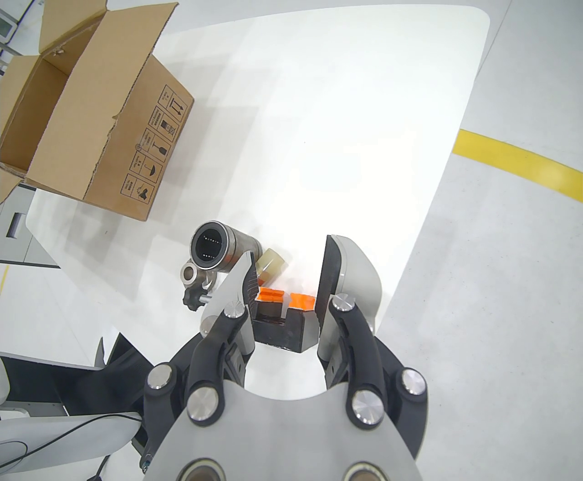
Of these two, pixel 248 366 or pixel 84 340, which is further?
pixel 84 340

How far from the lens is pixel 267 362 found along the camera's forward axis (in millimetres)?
250

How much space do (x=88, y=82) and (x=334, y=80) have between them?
0.957 ft

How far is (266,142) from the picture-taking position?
0.31 meters

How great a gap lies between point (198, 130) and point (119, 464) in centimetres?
145.0

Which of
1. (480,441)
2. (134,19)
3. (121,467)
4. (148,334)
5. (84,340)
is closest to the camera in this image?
(134,19)

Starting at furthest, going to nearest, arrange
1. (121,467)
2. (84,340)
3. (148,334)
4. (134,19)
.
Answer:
(84,340)
(121,467)
(148,334)
(134,19)

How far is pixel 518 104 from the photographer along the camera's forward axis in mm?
748

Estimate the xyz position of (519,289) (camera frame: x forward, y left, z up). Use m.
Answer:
(0.627, -0.695, -0.141)

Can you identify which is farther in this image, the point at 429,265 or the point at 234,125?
the point at 429,265

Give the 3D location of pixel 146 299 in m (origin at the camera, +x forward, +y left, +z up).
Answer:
(0.339, 0.219, -0.089)

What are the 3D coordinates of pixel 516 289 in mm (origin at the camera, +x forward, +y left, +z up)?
(630, -686, -139)

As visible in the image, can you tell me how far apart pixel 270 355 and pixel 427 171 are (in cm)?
26.2

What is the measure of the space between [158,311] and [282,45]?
0.45 m

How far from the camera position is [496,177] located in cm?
69.7

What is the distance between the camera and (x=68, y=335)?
1.42 m

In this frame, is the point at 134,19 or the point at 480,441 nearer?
the point at 134,19

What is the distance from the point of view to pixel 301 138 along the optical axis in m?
0.29

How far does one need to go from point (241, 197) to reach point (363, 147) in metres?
0.17

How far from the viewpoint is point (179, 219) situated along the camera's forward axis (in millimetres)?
343

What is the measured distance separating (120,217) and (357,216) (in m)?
0.42

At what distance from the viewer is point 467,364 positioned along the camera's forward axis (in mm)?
628

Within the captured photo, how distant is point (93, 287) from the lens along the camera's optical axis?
1.315 feet
